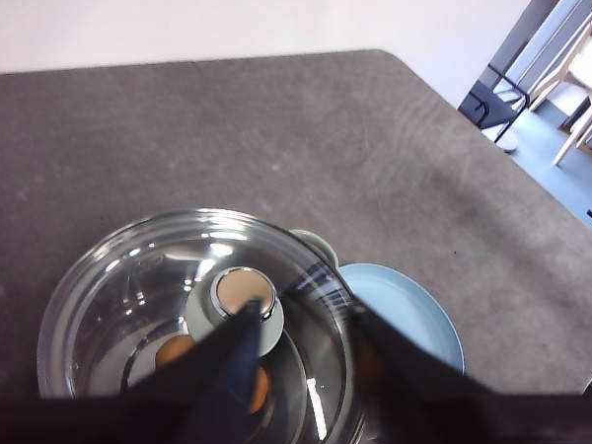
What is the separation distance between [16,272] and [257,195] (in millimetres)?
305

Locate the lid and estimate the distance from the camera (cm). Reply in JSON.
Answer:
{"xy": [131, 309], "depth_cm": 36.9}

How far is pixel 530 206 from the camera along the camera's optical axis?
87.0cm

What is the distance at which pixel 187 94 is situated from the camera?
75.1 centimetres

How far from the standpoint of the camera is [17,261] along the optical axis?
468 millimetres

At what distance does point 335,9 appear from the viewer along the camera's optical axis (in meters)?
0.951

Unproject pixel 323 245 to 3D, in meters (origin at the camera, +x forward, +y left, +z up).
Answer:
(0.481, -0.029, -0.025)

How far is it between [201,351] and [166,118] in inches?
25.18

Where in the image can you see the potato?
[171, 352]

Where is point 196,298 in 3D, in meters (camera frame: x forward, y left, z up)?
(0.301, 0.066, -0.051)

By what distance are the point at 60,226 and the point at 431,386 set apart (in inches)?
20.07

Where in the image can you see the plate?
(416,319)

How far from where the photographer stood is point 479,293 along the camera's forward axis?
26.17 inches

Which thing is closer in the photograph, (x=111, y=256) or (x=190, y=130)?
(x=111, y=256)

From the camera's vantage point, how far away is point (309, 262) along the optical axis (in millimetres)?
423

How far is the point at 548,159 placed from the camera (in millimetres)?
2933

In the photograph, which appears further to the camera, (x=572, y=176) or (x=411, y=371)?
(x=572, y=176)

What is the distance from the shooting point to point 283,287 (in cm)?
41.9

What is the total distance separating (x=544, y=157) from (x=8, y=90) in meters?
3.079
